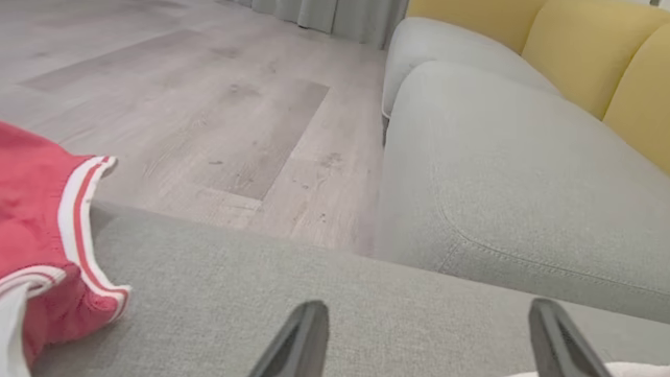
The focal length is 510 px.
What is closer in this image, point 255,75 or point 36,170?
point 36,170

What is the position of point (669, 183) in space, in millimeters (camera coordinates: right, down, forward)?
(638, -19, 899)

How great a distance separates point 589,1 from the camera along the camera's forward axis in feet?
6.603

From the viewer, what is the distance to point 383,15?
11.981ft

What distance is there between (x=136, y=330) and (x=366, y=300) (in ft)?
0.427

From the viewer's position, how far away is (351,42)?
3602mm

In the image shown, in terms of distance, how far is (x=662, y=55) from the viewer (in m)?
1.291

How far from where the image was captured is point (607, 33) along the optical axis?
1.670 m

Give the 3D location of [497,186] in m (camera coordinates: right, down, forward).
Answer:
(0.207, -0.005, 0.638)

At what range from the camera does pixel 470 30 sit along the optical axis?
2703mm

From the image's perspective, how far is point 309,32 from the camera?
3505 mm

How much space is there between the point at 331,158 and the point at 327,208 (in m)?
0.345

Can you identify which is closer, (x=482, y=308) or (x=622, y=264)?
(x=482, y=308)

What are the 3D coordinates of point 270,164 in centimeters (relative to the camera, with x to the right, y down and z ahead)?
(-16.6, -5.9, 145.6)

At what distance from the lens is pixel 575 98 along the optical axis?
1.758m

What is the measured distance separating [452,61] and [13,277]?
147.9 centimetres

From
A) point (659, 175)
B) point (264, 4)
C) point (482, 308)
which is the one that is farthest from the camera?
point (264, 4)

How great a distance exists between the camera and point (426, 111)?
3.341 ft

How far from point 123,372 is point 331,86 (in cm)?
226.0

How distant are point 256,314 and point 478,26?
2.683 m

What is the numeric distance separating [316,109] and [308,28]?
1826mm

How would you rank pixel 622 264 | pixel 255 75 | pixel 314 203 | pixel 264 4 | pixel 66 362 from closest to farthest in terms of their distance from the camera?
pixel 66 362, pixel 622 264, pixel 314 203, pixel 255 75, pixel 264 4

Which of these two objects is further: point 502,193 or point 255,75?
point 255,75
